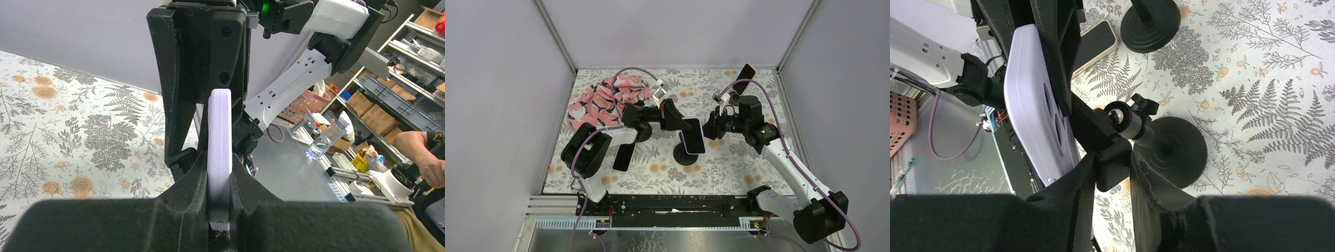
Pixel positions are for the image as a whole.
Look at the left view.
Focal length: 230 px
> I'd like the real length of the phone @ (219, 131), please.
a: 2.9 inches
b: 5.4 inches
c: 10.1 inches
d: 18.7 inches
a
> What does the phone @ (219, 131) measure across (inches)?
0.5 inches
